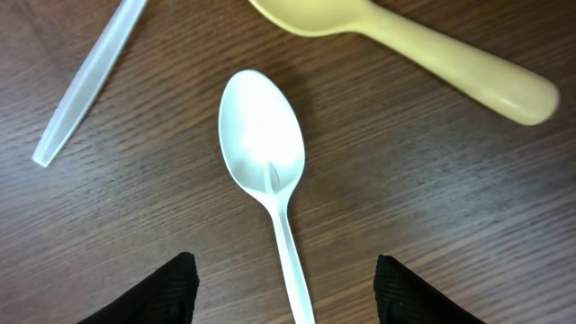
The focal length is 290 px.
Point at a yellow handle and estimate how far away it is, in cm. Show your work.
Position in the image: (508, 88)
Edge pixels: (448, 82), (467, 45)
Apparent size = sqrt((467 - 448)^2 + (82 - 45)^2) = 42 px
Real size ≈ 1.9 cm
Depth = focal length * real size / apparent size = 290 * 1.9 / 42 = 13.1 cm
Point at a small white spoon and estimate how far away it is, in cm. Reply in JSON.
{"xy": [258, 127], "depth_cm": 13.6}
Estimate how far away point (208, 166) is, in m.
0.15
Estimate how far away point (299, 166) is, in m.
0.14
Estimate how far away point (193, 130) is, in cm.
14.2
